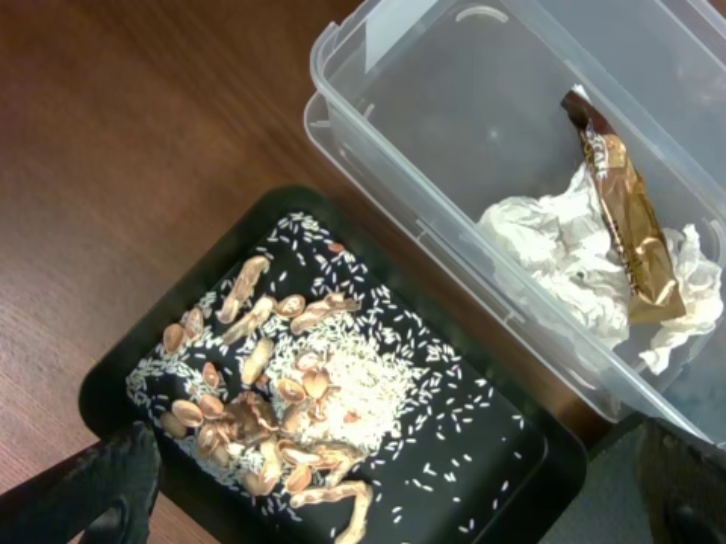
Distance of the surface at (183, 488) from the lens? 319 mm
Depth to the surface at (607, 475), please. 340 mm
Say the depth of the surface at (451, 345). 340 mm
I'd like the distance from the camera to the surface at (282, 516). 326 mm
If I'm looking through this camera, how far away is the surface at (297, 136)? 342 mm
How far is the surface at (121, 262) from me, looking through this camera? 331 mm
